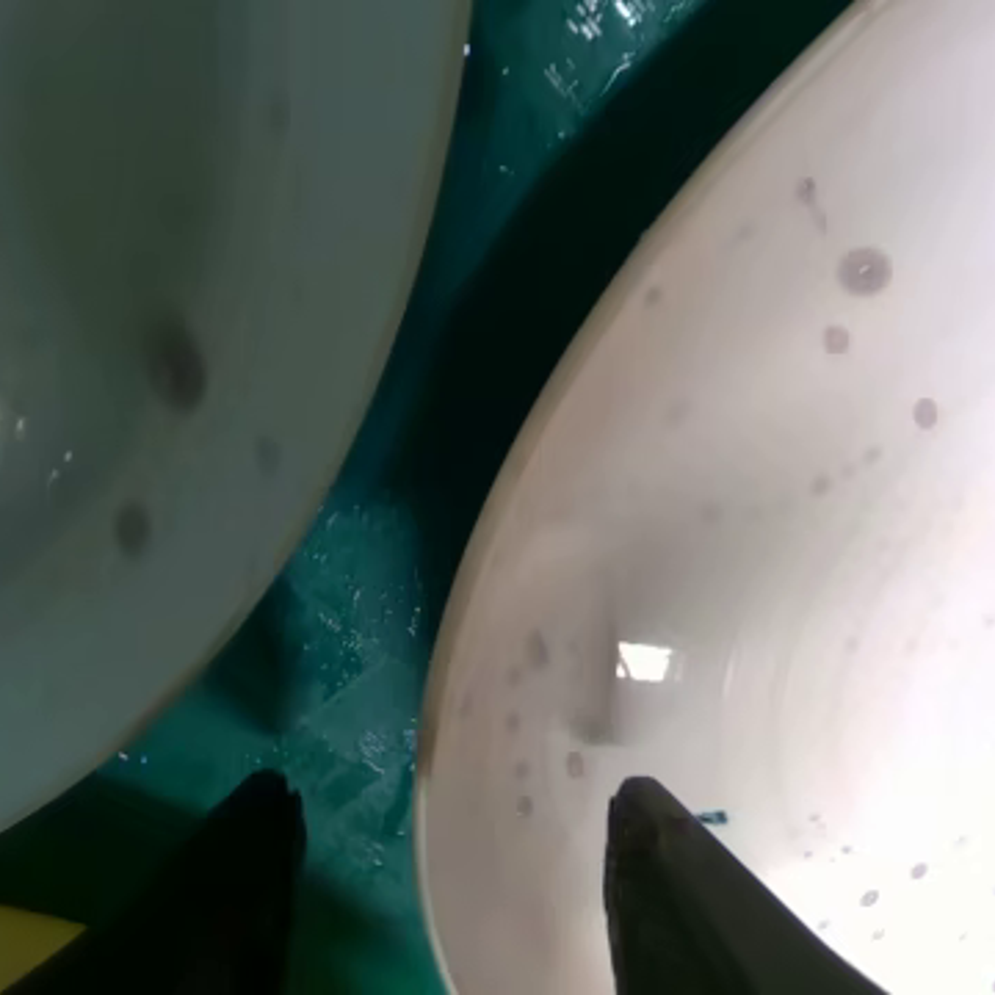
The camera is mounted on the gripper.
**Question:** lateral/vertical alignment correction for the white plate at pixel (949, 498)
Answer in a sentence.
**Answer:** Before approaching the white plate at pixel (949, 498), the arm must first move 2.2 in right and 1.1 in up.

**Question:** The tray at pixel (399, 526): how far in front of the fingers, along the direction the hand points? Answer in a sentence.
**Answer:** Looking down the gripper's axis, the fingertips are behind the tray at pixel (399, 526) by 0.5 in.

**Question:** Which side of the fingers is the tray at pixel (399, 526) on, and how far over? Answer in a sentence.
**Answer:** Laterally, the tray at pixel (399, 526) lies away from the gripper tips by 0.2 in left.

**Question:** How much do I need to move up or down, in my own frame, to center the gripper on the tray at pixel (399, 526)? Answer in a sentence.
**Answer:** In the wrist view, the vertical jog that puts the tool tip in line with the tray at pixel (399, 526) is 1.1 in up.

